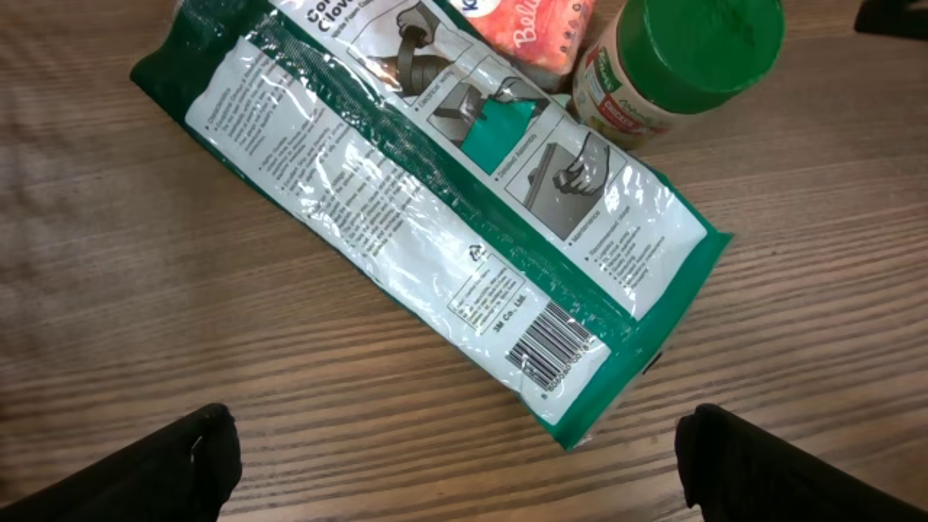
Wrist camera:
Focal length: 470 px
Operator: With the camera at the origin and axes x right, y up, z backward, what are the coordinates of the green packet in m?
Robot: (0.034, 0.008, -0.224)
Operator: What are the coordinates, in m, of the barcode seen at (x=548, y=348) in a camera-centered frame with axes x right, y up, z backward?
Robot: (0.041, -0.042, -0.231)
